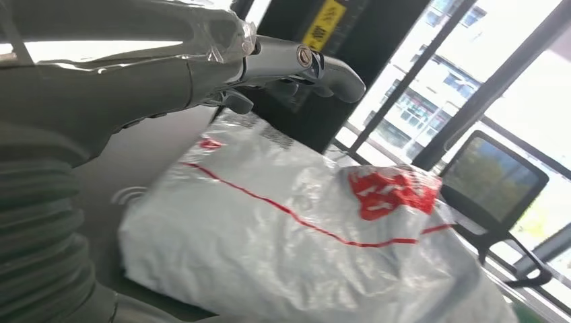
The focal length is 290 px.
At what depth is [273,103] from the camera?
1.072 feet
